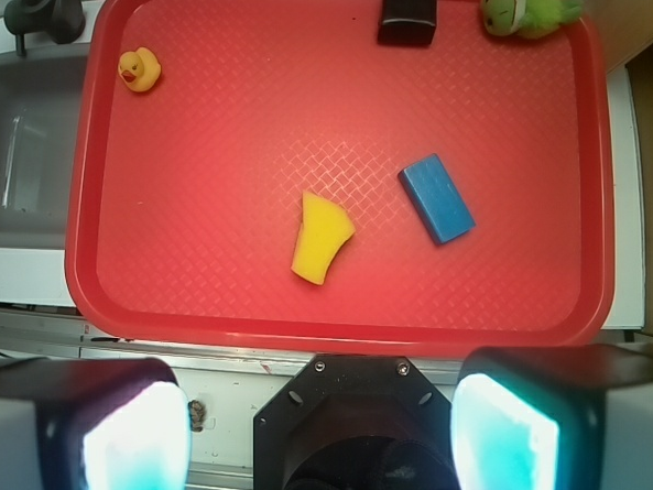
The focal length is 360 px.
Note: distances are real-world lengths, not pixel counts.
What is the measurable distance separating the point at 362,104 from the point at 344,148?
38 mm

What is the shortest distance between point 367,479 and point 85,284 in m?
0.24

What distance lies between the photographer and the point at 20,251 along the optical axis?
278mm

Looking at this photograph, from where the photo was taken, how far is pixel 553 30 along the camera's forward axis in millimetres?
272

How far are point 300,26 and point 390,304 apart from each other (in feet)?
0.76

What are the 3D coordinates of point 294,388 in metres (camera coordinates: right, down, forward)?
(-0.023, 0.102, 0.256)

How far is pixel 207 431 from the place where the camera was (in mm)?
282

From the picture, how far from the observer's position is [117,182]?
0.911 feet

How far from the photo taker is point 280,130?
281 mm

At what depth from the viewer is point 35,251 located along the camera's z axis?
278 mm

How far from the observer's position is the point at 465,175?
28.0 centimetres

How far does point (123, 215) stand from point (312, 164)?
0.15 metres

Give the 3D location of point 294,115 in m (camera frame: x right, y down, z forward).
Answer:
(-0.025, -0.101, 0.283)

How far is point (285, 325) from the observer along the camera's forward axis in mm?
267

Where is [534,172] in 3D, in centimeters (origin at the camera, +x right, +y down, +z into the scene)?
(16.1, -5.6, 28.1)

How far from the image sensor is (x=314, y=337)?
258 millimetres

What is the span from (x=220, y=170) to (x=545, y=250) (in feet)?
0.84

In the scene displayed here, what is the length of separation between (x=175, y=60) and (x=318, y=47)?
11.7 cm
